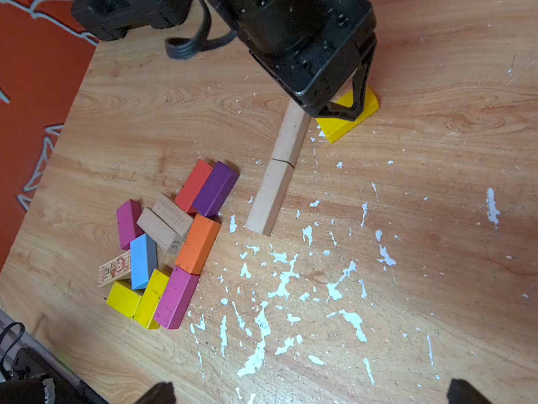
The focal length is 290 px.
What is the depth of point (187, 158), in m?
0.392
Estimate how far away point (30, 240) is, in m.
0.503
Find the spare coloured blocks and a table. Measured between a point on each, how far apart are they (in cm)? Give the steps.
Spare coloured blocks: pixel (198, 245), depth ≈ 32.8 cm
Table: pixel (533, 204), depth ≈ 22.1 cm
Gap across the image ≈ 30.0 cm
Depth gap = 32.8 - 22.1 = 10.7 cm
Distance = sqrt(gap across the image^2 + depth gap^2) = sqrt(30.0^2 + 10.7^2) = 31.9 cm
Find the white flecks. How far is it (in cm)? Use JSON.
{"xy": [282, 285], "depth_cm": 28.9}
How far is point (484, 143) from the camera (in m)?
0.245
